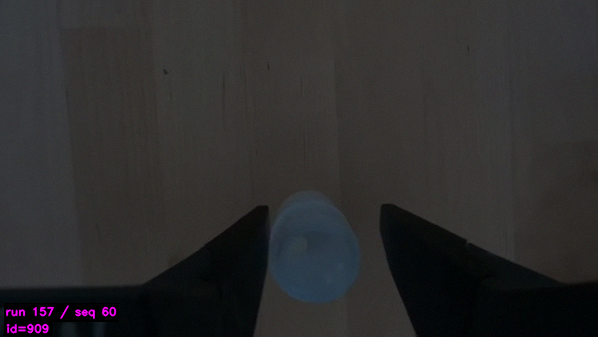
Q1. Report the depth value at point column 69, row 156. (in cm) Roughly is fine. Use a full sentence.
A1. From where the picture was taken, point column 69, row 156 is about 16 cm away.

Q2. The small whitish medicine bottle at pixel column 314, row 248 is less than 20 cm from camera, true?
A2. yes

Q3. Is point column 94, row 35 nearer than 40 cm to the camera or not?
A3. yes

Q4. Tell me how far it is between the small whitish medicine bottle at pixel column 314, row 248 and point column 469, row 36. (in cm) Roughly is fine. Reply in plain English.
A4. Straight-line distance, the small whitish medicine bottle at pixel column 314, row 248 to point column 469, row 36: 14 cm.

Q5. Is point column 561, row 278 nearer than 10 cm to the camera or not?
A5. no

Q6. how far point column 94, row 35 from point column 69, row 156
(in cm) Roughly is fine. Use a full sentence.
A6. From point column 94, row 35 to point column 69, row 156 it is 6 cm.

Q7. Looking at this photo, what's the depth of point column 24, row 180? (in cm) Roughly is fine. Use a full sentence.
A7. The range from the camera to point column 24, row 180 is 16 cm.

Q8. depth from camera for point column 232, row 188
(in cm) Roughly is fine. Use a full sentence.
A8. From the viewpoint of this photo, point column 232, row 188 is 16 cm away.

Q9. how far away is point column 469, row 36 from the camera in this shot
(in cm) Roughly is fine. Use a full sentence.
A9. From where the picture was taken, point column 469, row 36 is about 16 cm away.

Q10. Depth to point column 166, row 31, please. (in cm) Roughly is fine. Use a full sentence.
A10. The z-distance from the camera to point column 166, row 31 is 16 cm.

